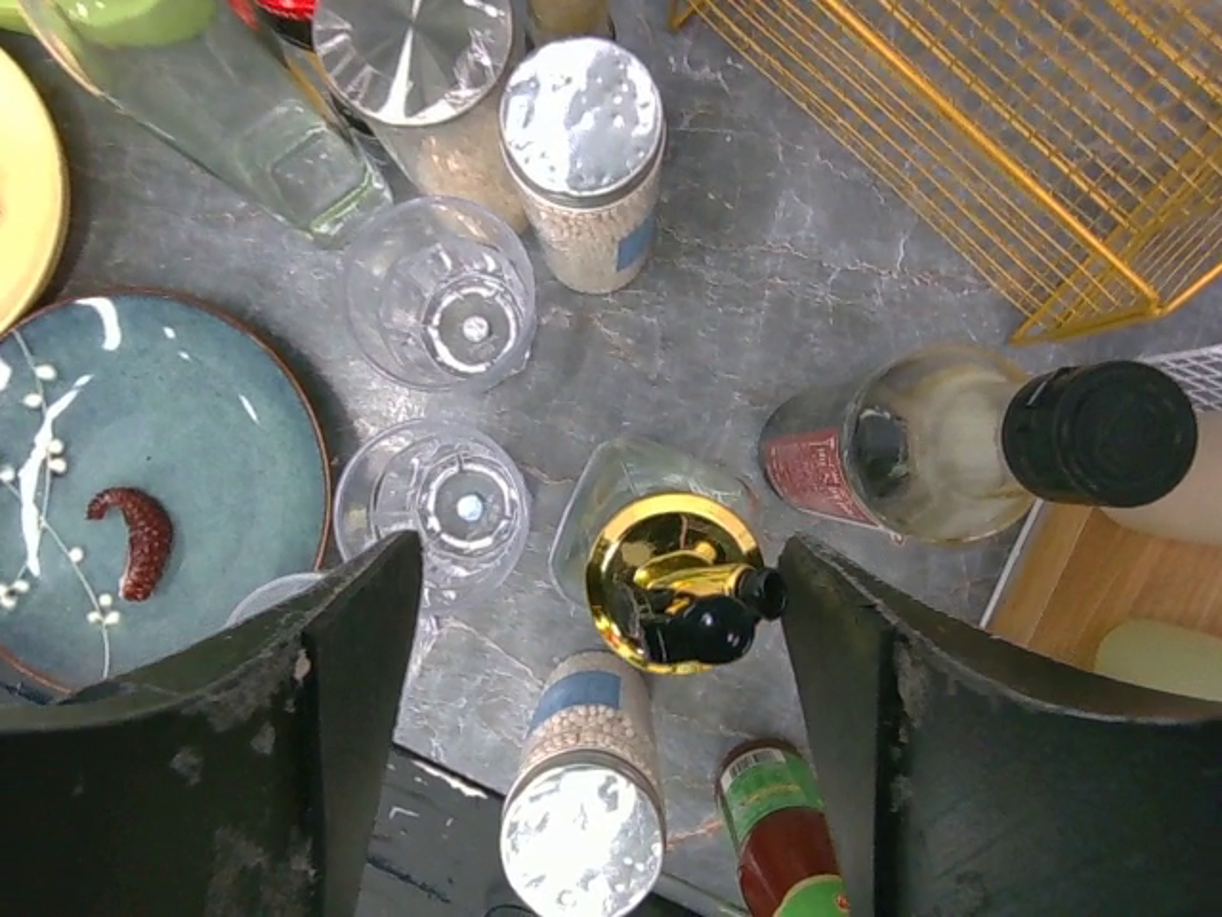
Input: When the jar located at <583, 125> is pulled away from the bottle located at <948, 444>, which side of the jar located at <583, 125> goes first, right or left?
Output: left
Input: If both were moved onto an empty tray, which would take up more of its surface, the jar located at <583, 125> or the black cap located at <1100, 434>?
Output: the jar
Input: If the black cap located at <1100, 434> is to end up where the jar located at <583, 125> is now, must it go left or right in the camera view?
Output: left
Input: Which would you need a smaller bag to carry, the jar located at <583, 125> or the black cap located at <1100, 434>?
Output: the black cap
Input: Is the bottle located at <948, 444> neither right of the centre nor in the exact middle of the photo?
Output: no
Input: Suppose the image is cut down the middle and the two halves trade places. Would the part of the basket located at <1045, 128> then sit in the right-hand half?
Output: no
